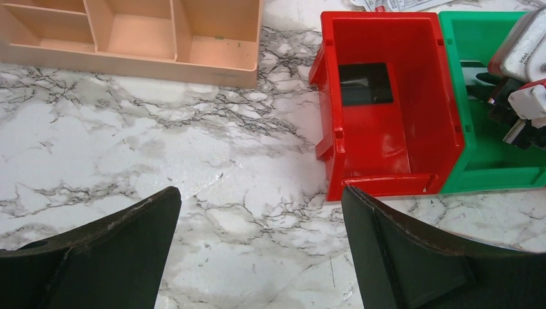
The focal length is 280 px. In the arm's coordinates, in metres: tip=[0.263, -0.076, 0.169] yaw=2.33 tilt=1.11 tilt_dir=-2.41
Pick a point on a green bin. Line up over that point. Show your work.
Green bin: at (470, 38)
Spot straight below the gripper: (257, 209)
Offset right in the image ≈ 0.231 m
Offset up in the image ≈ 0.184 m
Image right, in the arm's axes = (cos(yaw), sin(yaw)) = (cos(2.33), sin(2.33)) = (-0.688, 0.725)
Image up, in the arm's axes = (-sin(yaw), cos(yaw)) = (-0.725, -0.688)
Move = offset right × image right + offset up × image up = 0.231 × (-0.688, 0.725) + 0.184 × (-0.725, -0.688) = (-0.292, 0.041) m
Target = tip + move = (0.263, -0.076) + (-0.292, 0.041) = (-0.029, -0.035) m
Length of the move = √((-0.292)² + 0.041²) = 0.295 m
Lined up before the move (within 0.02 m)? 0.295 ≥ 0.02, so no
